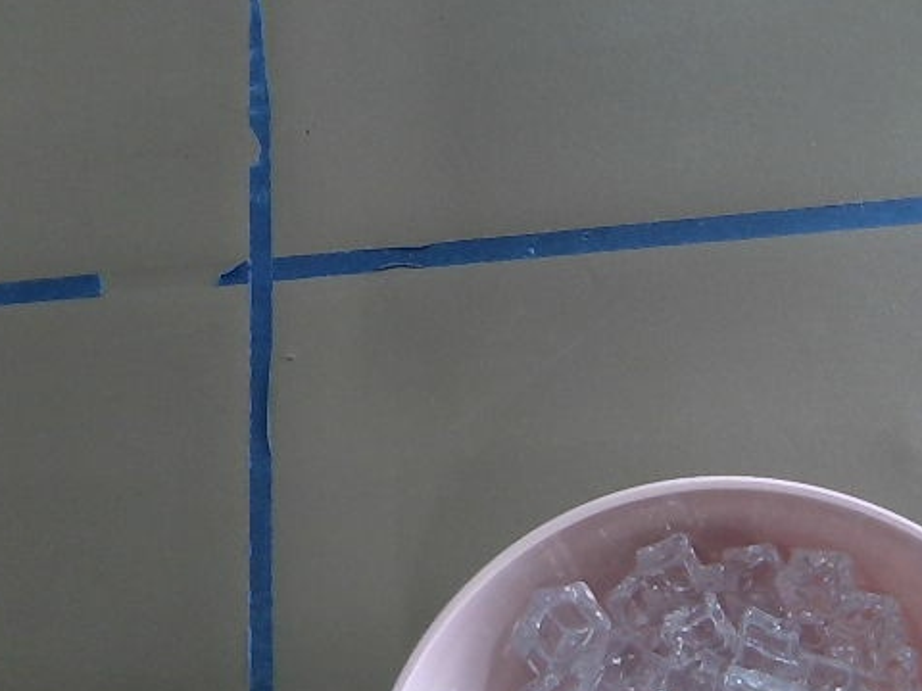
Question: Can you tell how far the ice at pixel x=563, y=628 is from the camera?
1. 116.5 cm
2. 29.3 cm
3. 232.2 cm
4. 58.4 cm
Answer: 2

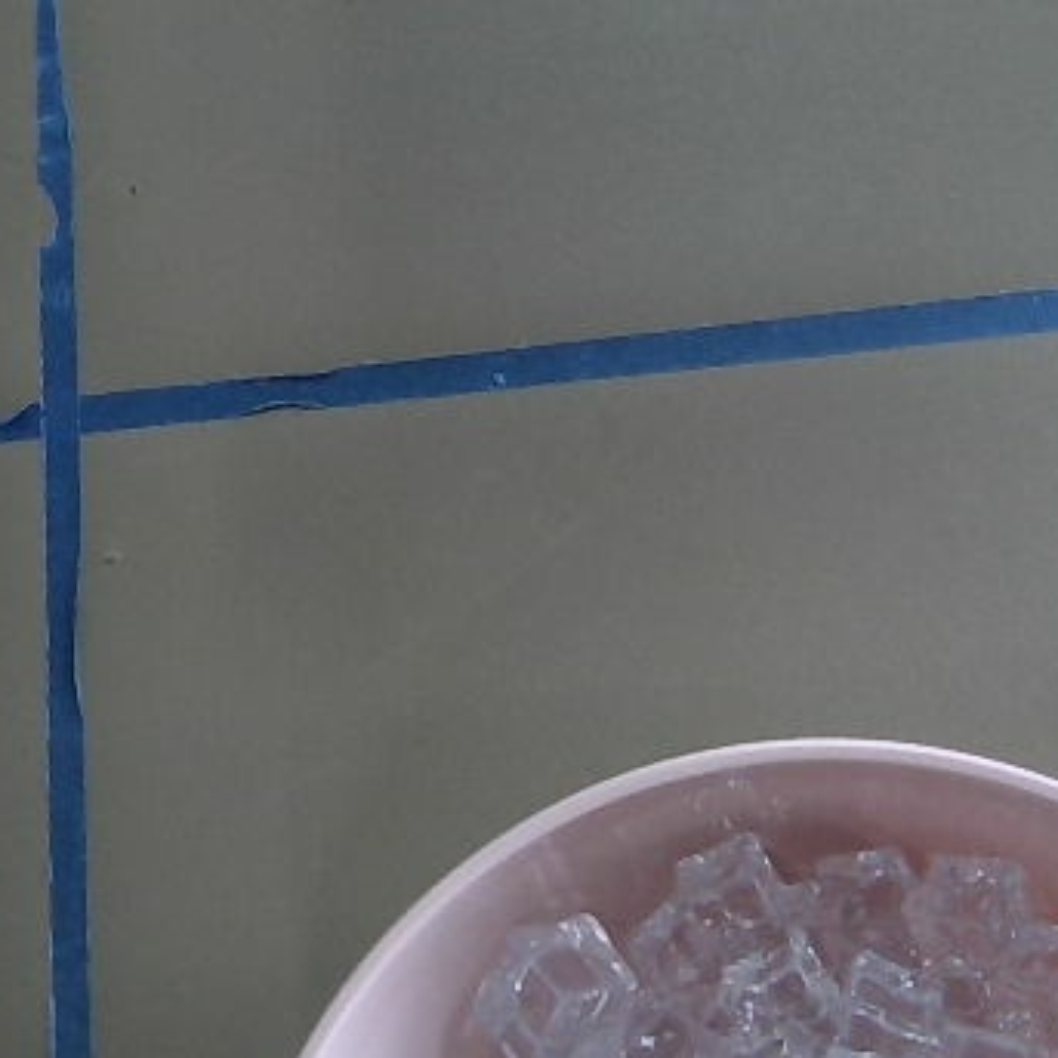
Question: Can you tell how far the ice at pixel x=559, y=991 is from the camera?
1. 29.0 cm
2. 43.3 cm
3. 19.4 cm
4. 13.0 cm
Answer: 1

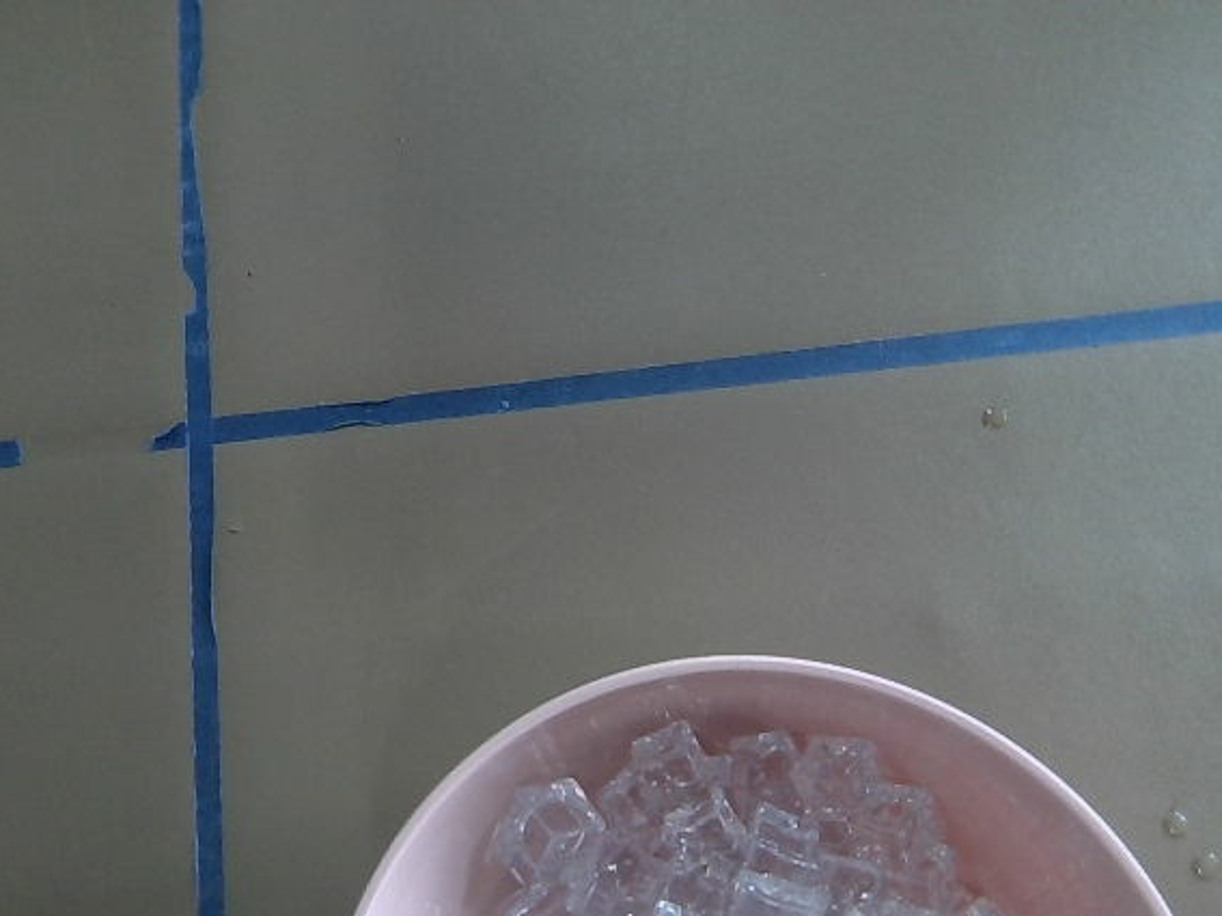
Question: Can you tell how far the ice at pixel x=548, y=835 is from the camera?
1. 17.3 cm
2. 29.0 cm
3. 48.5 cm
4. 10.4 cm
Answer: 2

